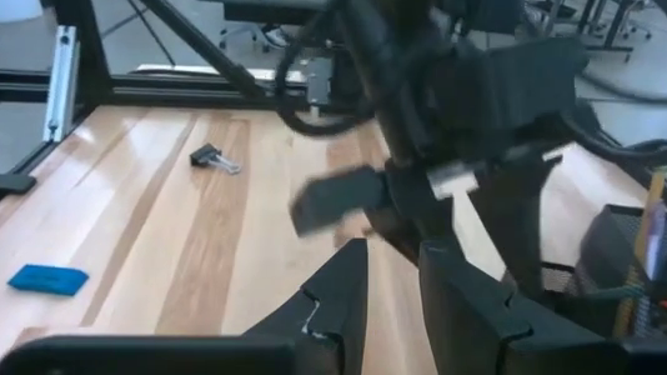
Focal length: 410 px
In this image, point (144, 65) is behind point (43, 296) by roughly 14.0 inches.
